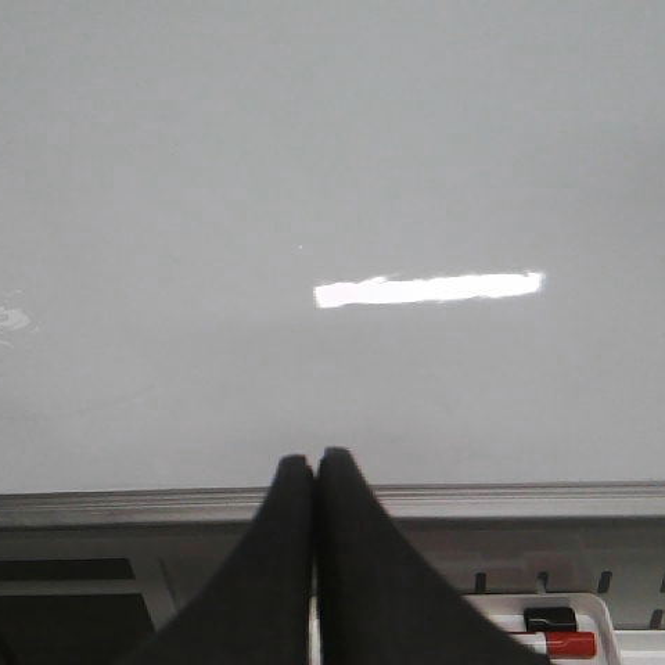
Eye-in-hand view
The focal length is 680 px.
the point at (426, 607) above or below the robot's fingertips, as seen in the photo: below
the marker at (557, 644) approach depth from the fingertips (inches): 9.2
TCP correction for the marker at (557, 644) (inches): right 6.1 and down 10.9
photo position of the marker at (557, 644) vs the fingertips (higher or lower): lower
